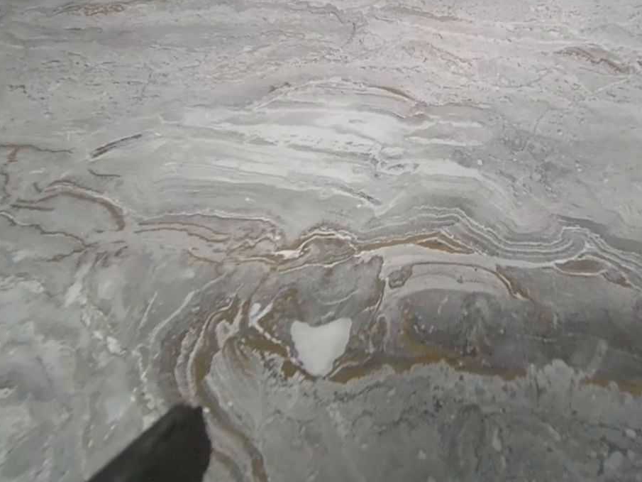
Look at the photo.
In this photo, of the spot at pixel (x=372, y=264) and the spot at pixel (x=216, y=79), the more distant one is the spot at pixel (x=216, y=79).
The estimated depth of the spot at pixel (x=335, y=98) from the camera is 23.3 centimeters.
A string stretched from the spot at pixel (x=372, y=264) to the spot at pixel (x=107, y=334) would measure 9.7 centimeters.
Of the spot at pixel (x=599, y=145) and the spot at pixel (x=372, y=22), the more remote from the camera is the spot at pixel (x=372, y=22).
The depth of the spot at pixel (x=117, y=354) is 19.6 centimeters.
